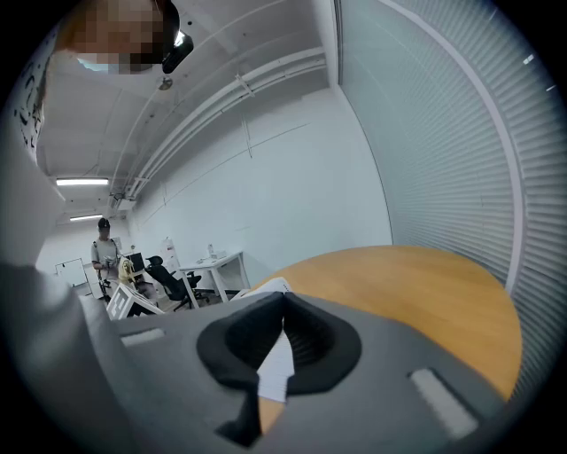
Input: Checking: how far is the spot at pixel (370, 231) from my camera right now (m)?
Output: 1.388 m
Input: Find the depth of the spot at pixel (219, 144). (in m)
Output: 1.897 m
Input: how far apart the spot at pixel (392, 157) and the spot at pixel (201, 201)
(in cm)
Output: 262.8 cm
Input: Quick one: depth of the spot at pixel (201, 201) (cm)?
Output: 210.5 cm
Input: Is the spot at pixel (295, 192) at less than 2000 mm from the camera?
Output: yes
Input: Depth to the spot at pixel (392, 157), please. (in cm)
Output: 75.7 cm
